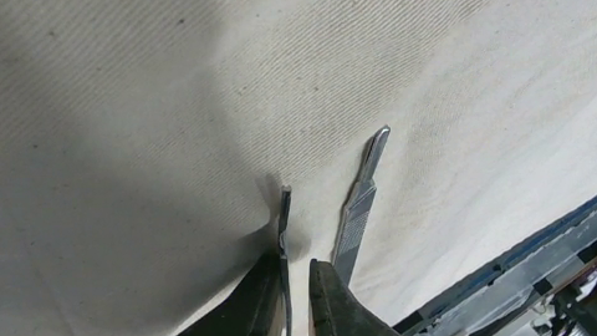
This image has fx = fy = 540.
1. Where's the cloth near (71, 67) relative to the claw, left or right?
Left
